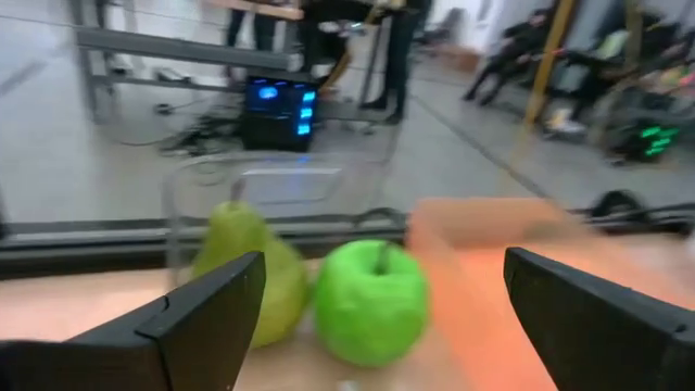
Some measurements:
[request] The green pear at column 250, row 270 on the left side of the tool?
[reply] yes
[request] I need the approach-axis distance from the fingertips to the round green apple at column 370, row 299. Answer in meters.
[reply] 0.078
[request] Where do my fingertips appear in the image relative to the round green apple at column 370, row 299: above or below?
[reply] above
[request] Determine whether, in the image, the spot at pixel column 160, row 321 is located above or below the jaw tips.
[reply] below
